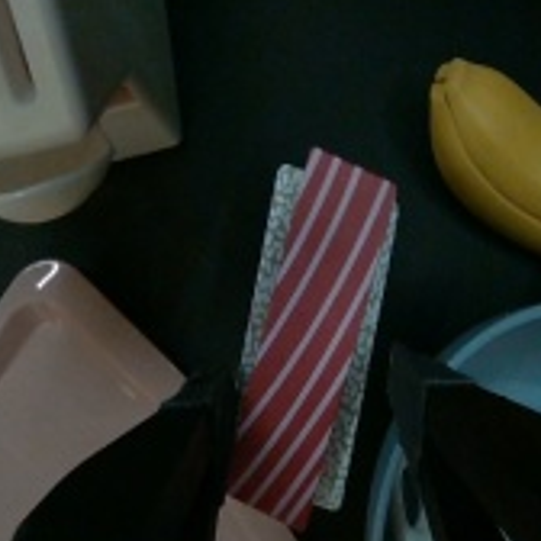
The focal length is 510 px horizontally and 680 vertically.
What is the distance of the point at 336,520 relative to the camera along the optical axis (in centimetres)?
18.5

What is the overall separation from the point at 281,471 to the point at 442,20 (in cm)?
14.1

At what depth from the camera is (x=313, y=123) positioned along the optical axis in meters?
0.19

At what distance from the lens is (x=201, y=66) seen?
0.20 metres

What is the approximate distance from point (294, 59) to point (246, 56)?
0.02 metres

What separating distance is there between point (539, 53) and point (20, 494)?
23.2 cm

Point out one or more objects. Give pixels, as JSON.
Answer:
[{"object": "salmon sushi", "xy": [317, 326]}, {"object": "white carton", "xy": [4, 53]}, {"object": "grey-blue bowl", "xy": [536, 352]}]

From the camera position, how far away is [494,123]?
0.16 metres

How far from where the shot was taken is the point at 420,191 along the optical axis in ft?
0.61

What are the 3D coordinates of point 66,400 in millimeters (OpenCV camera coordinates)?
(-78, 37, 194)

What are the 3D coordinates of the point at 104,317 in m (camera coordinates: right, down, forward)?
(-0.061, 0.013, 0.187)

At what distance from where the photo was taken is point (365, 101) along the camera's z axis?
19.2 centimetres

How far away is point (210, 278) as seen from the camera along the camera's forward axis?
0.19 m

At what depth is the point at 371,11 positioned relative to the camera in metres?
0.19

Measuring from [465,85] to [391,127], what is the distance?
0.116 feet
